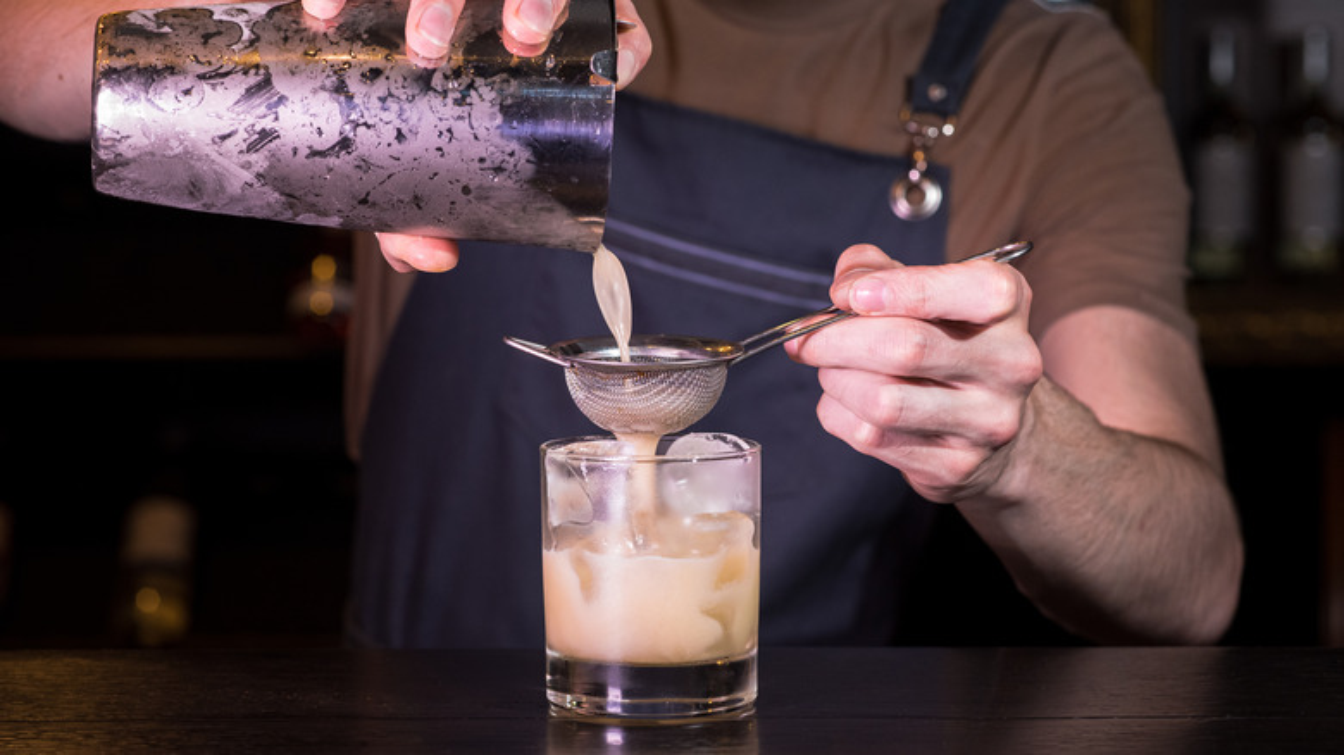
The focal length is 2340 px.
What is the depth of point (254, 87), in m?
0.86
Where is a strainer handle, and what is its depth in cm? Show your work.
Position in the image: (841, 314)
Edge pixels: (731, 362), (1027, 242)
Span in the image = √((1027 − 731)² + (362 − 242)²) = 319 px
Physical span ≈ 12.4 cm
Distance = focal length × physical span ÷ span in the image = 2340 × 12.4 ÷ 319 = 91.0 cm
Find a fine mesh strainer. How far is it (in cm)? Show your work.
Position in the image: (676, 371)
Edge pixels: (572, 397), (1027, 247)
Span in the image = √((1027 − 572)² + (397 − 247)²) = 479 px
Physical span ≈ 18.6 cm
Distance = focal length × physical span ÷ span in the image = 2340 × 18.6 ÷ 479 = 90.9 cm
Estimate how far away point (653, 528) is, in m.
0.86
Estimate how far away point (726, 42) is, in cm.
124.9
